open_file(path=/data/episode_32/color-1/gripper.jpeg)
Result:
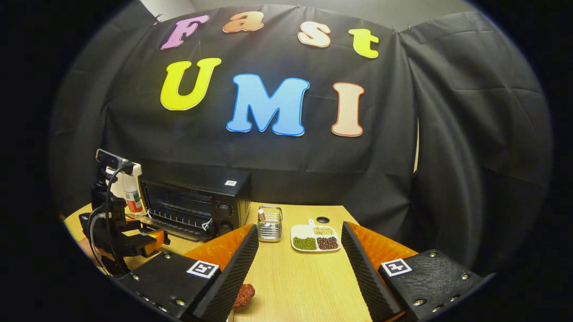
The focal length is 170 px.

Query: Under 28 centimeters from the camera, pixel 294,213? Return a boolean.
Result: false
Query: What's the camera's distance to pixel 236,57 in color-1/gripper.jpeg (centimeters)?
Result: The depth is 64.8 centimeters.
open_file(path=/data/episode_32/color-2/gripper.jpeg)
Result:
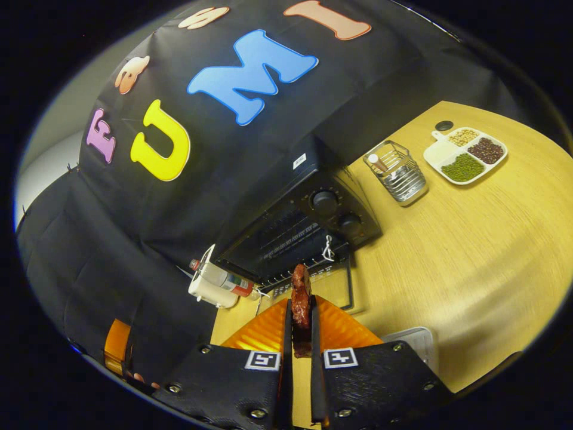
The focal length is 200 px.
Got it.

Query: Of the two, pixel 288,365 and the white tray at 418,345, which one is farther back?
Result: It would be the white tray at 418,345.
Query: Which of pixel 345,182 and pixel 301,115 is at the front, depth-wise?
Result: It's pixel 345,182.
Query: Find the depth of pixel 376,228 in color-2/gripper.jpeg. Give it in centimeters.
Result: Its depth is about 30.6 centimeters.
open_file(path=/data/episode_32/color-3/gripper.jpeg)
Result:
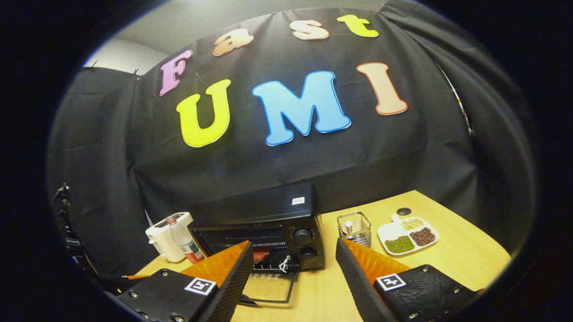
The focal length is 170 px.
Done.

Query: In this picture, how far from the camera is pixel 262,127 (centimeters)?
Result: 65.3 centimeters, roughly.
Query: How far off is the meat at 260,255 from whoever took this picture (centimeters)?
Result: Estimated at 38.1 centimeters.
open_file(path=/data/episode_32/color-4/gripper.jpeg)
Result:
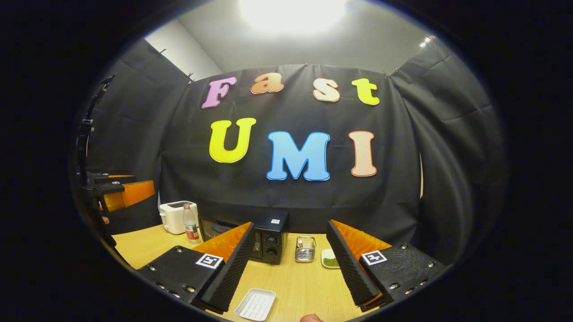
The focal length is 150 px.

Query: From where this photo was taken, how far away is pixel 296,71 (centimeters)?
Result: It's roughly 86.9 centimeters from the lens.
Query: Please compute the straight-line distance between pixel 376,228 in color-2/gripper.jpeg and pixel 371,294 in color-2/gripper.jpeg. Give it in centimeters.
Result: approx 12.8 centimeters
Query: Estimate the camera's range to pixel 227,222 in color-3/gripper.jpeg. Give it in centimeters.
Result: Around 33.0 centimeters.
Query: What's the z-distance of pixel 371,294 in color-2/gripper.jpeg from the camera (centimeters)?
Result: About 25.1 centimeters from the camera.
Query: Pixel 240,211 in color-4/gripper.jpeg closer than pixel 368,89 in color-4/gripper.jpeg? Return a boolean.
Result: true
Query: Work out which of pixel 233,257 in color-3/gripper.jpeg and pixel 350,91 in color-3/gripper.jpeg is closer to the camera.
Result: Closer: pixel 233,257 in color-3/gripper.jpeg
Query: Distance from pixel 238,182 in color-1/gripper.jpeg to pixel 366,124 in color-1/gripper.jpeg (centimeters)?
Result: ~63.6 centimeters
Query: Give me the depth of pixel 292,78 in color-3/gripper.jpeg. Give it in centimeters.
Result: Looks like 61.4 centimeters.
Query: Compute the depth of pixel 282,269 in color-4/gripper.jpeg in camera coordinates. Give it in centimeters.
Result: Roughly 37.4 centimeters from the viewpoint.
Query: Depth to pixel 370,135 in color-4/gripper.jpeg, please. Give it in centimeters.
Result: Roughly 74.8 centimeters.
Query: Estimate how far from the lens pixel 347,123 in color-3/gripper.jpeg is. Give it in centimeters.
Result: Pixel 347,123 in color-3/gripper.jpeg sits about 59.8 centimeters away.
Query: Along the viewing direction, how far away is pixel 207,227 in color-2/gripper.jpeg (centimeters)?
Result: It's roughly 80.9 centimeters from the lens.
